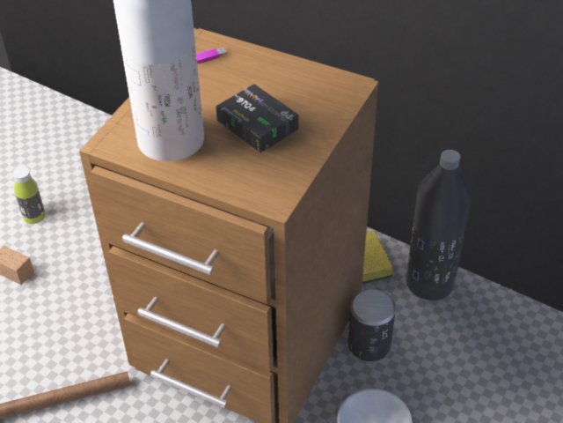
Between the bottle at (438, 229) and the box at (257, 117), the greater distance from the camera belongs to the bottle.
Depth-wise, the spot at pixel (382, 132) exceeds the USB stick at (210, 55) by 2.3ft.
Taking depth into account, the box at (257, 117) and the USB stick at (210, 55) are 0.6ft apart.
